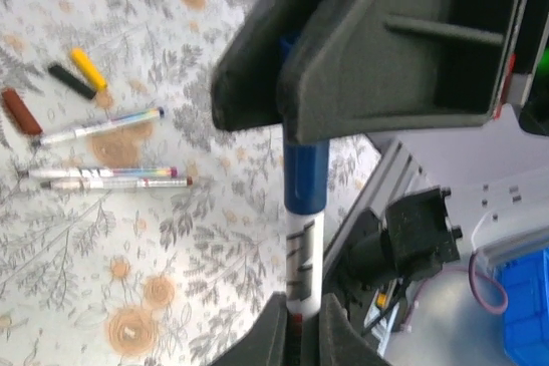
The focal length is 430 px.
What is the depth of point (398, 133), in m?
0.770
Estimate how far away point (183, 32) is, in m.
0.520
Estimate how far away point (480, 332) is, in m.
0.708
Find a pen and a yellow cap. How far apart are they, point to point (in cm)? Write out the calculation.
Pen: at (151, 114), depth ≈ 43.7 cm
Yellow cap: at (79, 59), depth ≈ 40.3 cm
Difference in the image plane ≈ 7.0 cm
Depth difference = 43.7 − 40.3 = 3.4 cm
Straight-line distance = √(difference in the image plane² + depth difference²) = √(7.0² + 3.4²) = 7.8 cm
